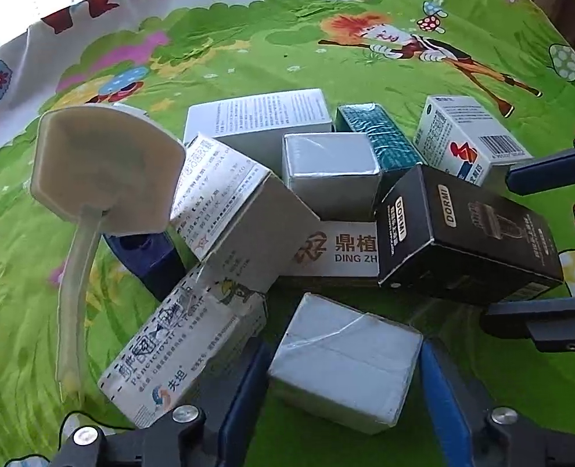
ok so pixel column 259, row 85 and pixel column 97, row 166, which one is further away from the camera in this shot
Answer in a sentence.
When pixel column 259, row 85 and pixel column 97, row 166 are compared by camera distance, the farther is pixel column 259, row 85.
How far off is pixel column 253, row 65 from whoever took this picture in inches? Answer in a sentence.
In this image, the depth of pixel column 253, row 65 is roughly 12 inches.
Tell me the distance from the camera to pixel column 433, row 387. [inches] Answer in a sentence.
Pixel column 433, row 387 appears at a camera distance of 4 inches.
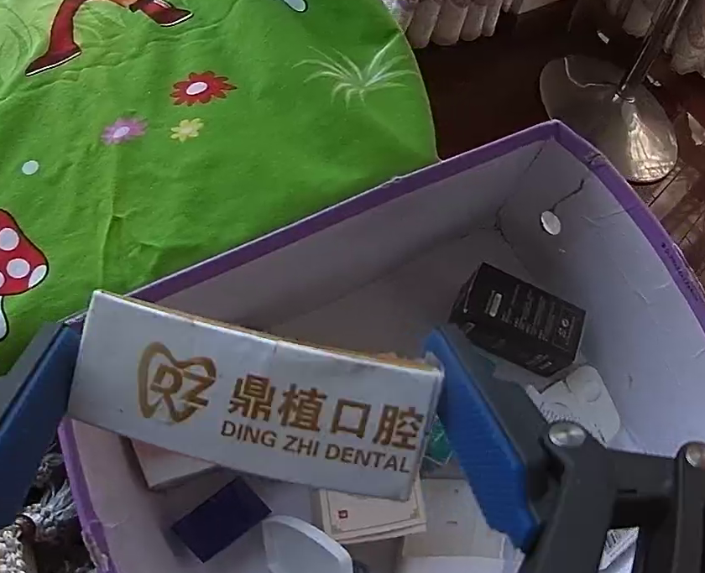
ok so pixel column 243, row 391 and pixel column 321, row 131, which one is further away from the camera in this shot
Answer in a sentence.
When pixel column 243, row 391 and pixel column 321, row 131 are compared by camera distance, the farther is pixel column 321, row 131.
How far off is pixel column 146, row 455 from whoever took this picture in inches? Answer in a sentence.
In this image, the depth of pixel column 146, row 455 is roughly 10 inches.
Tell me the distance from the camera to pixel column 336, row 155. [inches] Answer in a sentence.
Pixel column 336, row 155 appears at a camera distance of 10 inches.
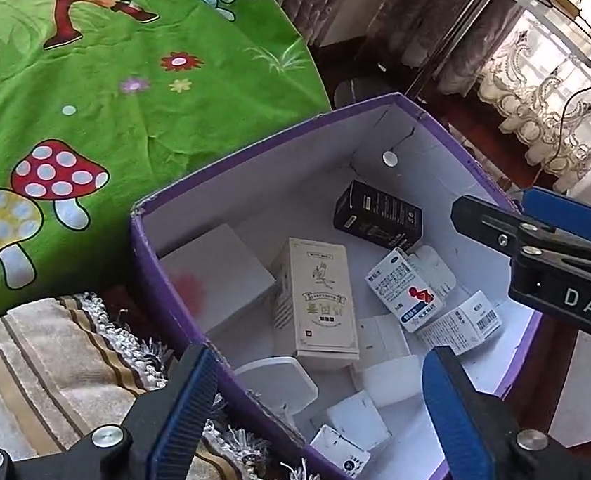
ok so pixel column 530, row 372 and pixel column 248, row 173, which one is further away from the camera in this shot
Answer in a sentence.
When pixel column 530, row 372 and pixel column 248, row 173 are compared by camera distance, the farther is pixel column 530, row 372.
How far off is pixel column 418, row 303 from whoever took this picture in inches? Answer in a sentence.
In this image, the depth of pixel column 418, row 303 is roughly 15 inches.
Tell me the distance from the camera to pixel column 9, row 296. [inches] Answer in a sentence.
Pixel column 9, row 296 appears at a camera distance of 8 inches.
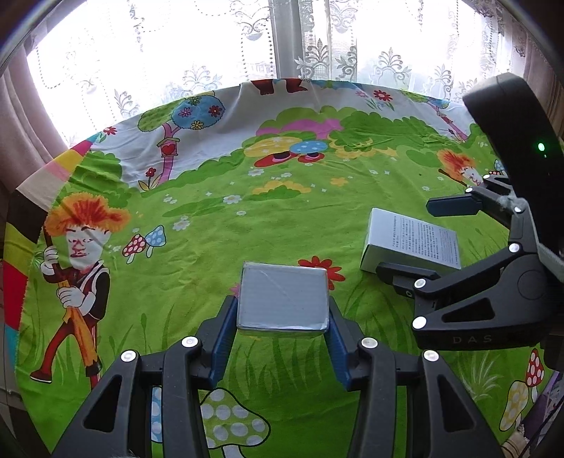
ok so pixel column 206, row 134 and pixel column 323, row 428, which one is further away from the camera in this shot
Answer in a sentence.
When pixel column 206, row 134 and pixel column 323, row 428 are compared by camera distance, the farther is pixel column 206, row 134.
How far off is pixel column 455, row 177 from whoever took this picture in inches? Answer in a sentence.
In this image, the depth of pixel column 455, row 177 is roughly 10 inches.
Tell me the distance from the camera to pixel column 194, row 210. [inches] Answer in a sentence.
Pixel column 194, row 210 appears at a camera distance of 9 inches.
